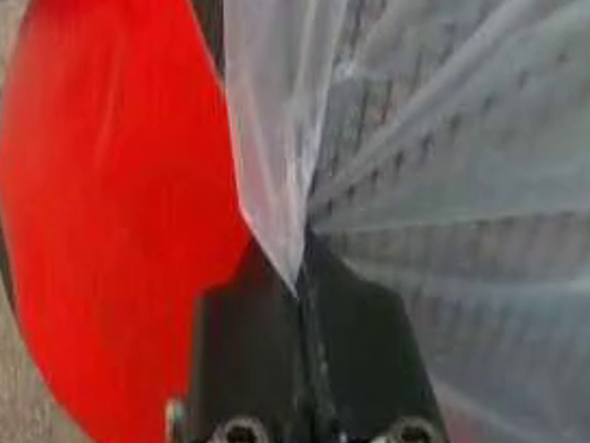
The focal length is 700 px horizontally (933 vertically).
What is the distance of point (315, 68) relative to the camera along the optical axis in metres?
0.117

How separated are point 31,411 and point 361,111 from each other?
292 millimetres

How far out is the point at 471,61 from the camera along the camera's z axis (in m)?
0.117

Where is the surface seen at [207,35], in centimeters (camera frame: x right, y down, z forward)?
(-1.5, -2.3, 12.1)

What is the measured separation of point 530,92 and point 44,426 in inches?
12.10

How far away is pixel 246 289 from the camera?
12.0 cm

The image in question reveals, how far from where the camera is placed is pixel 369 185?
128 millimetres

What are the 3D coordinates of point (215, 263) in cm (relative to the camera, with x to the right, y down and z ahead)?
(-1.5, 0.6, 13.1)

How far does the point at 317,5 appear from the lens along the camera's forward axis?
4.58 inches

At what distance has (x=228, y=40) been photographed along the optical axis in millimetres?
119

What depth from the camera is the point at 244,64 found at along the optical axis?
0.389 feet

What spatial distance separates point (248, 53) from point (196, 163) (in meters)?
0.018

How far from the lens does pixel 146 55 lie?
0.421 ft

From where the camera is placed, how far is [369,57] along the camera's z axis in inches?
4.70

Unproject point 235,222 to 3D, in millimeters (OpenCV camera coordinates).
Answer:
(-11, 0, 126)
